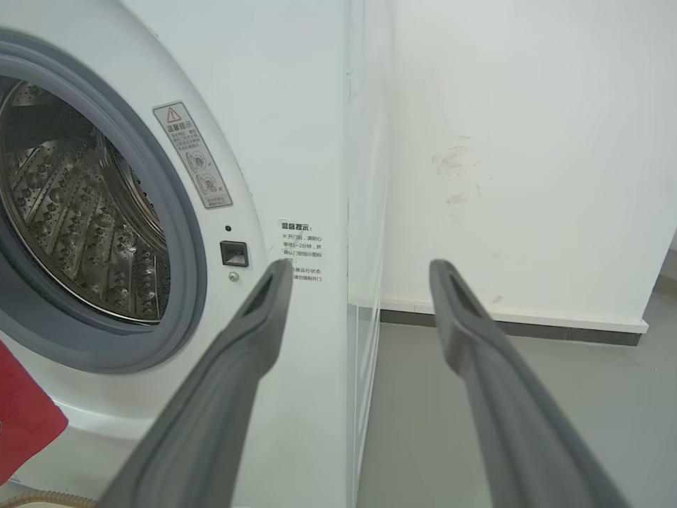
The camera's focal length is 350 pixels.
Q1. what depth is the white wall seen at (x=541, y=155) at
Use centimeters. Leave out the unit.
A1. 75.4

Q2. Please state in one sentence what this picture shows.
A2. The picture shows the front of a white washing machine with its round opening exposed, beside a white wall and a grey floor, with two grey gripper fingers in the foreground.

Q3. what is distance between the white wall seen at (x=541, y=155) and the spot at (x=601, y=312)
Use centimeters. Leave out the unit.
A3. 44.7

Q4. Report the depth value at the spot at (x=656, y=310). Use centimeters. Leave out the unit.
A4. 100.0

Q5. Who is nearer to the camera, the spot at (x=119, y=286) or the spot at (x=273, y=349)?
A5. spot at (x=273, y=349)

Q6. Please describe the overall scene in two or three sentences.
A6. A white front-loading appliance with a grey-rimmed opening and a perforated metal drum occupies the left side of the view, with printed labels on its front. A red item is partly visible at the lower left edge. To the right, a white wall with some scuff marks meets a plain grey floor, and a pair of grey gripper fingers extends up from the bottom.

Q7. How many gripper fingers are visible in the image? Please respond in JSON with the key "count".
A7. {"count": 2}

